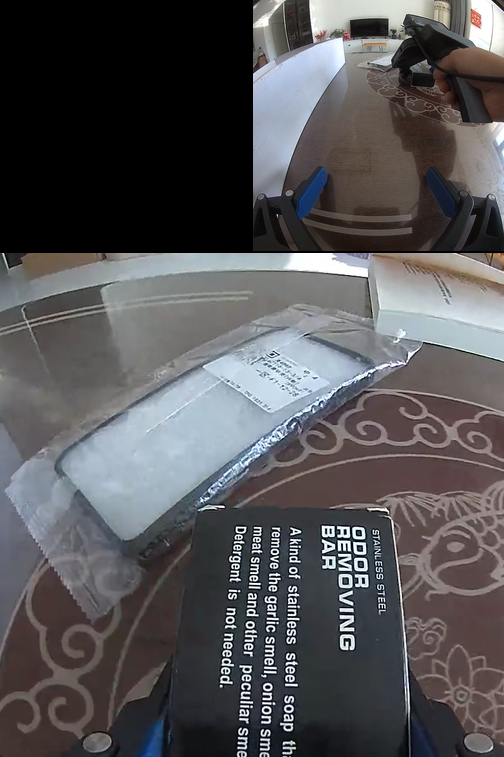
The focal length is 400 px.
Compute the depth of the thick white booklet seen at (x=485, y=314) in camera coordinates. In centimetres, please. Roughly is fine.
21
From the camera, how far is the spot at pixel (x=462, y=443) in centimetres? Roughly is fine.
17
Is the spot at pixel (x=344, y=503) more in the foreground than the black box seen at (x=291, y=670)? Yes or no?
no
In this picture, how far from the camera is the spot at pixel (x=147, y=566) in centimetres? Roughly is fine.
14
Depth estimate for the spot at pixel (x=410, y=714), please. In centimetres, please. Roughly is fine.
7
Compute the depth of the spot at pixel (x=288, y=745) in camera coordinates. In centimetres, please. Roughly is fine.
7
